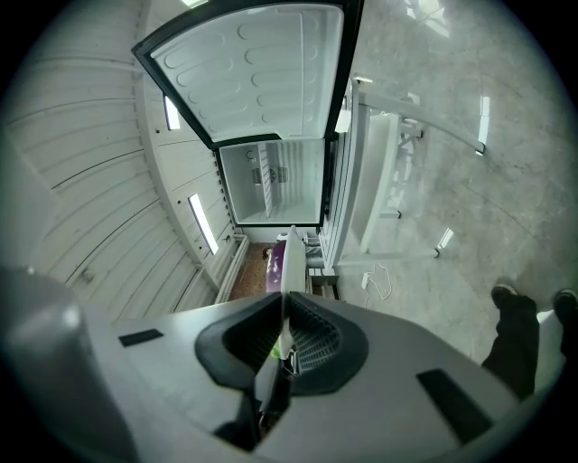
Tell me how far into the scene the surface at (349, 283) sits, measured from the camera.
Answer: about 2271 millimetres
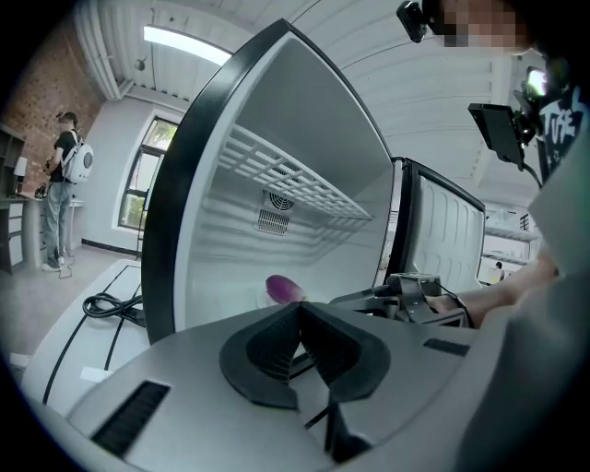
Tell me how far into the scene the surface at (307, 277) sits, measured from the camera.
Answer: about 456 millimetres
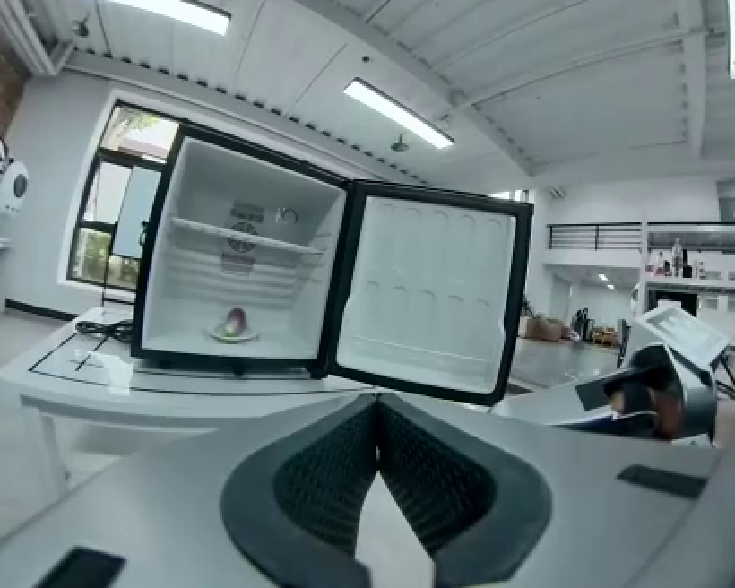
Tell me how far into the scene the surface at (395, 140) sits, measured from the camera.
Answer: about 3201 millimetres
